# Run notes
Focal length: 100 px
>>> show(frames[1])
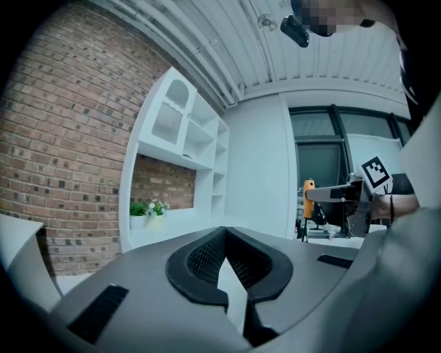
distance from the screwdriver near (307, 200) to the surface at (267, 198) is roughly one hundred sixteen centimetres
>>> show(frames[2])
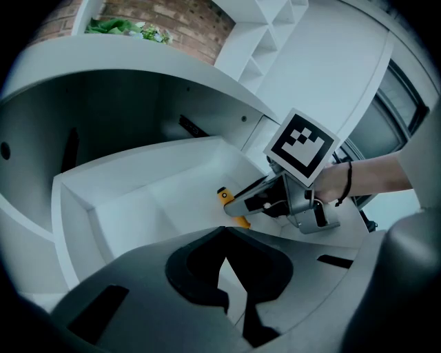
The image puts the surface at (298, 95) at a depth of fifty-nine centimetres.
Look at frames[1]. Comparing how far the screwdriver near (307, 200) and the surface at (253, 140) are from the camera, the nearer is the screwdriver near (307, 200).
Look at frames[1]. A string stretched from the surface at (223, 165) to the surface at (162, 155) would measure seventy-five centimetres.
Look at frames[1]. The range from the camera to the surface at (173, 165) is ninety-seven centimetres.
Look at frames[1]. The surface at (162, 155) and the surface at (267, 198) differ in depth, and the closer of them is the surface at (162, 155).
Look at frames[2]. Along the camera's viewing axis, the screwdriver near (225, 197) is nineteen centimetres out.
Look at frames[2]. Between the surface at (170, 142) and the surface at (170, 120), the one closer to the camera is the surface at (170, 142).
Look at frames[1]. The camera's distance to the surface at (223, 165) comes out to one hundred thirty centimetres.
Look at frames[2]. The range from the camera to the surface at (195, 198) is twenty-one centimetres.
